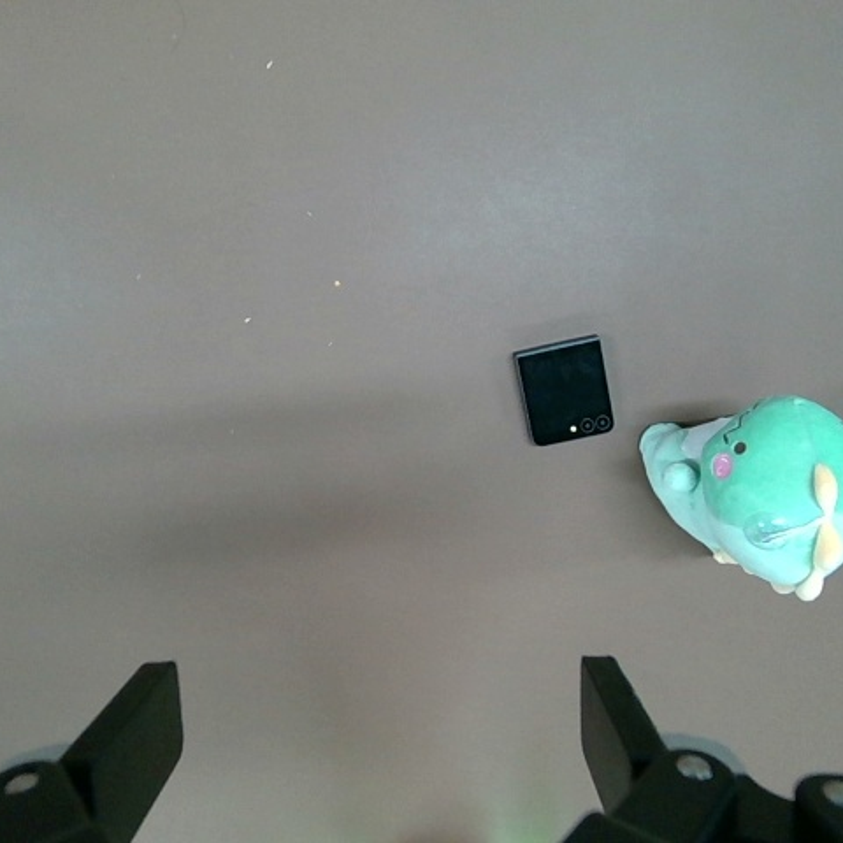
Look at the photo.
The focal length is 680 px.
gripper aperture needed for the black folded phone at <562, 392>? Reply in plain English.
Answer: Something like 7.2 cm.
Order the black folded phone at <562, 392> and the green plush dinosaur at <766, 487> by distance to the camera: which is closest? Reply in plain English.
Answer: The green plush dinosaur is in front.
